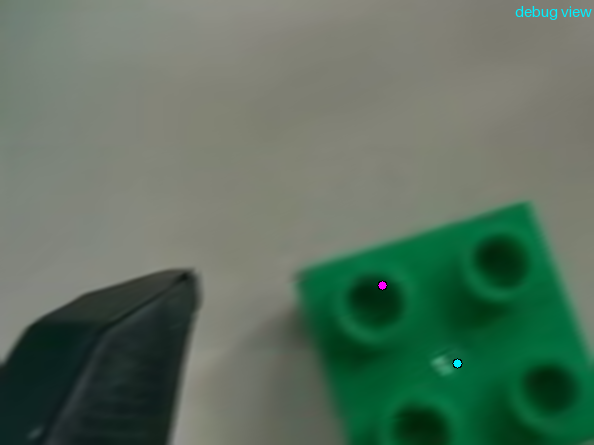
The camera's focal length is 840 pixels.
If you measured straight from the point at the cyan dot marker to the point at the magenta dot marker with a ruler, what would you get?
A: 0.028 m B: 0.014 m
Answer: B: 0.014 m
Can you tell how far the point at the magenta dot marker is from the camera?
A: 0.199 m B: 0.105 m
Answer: B: 0.105 m
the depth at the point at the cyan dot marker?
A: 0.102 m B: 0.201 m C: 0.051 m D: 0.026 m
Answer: A: 0.102 m
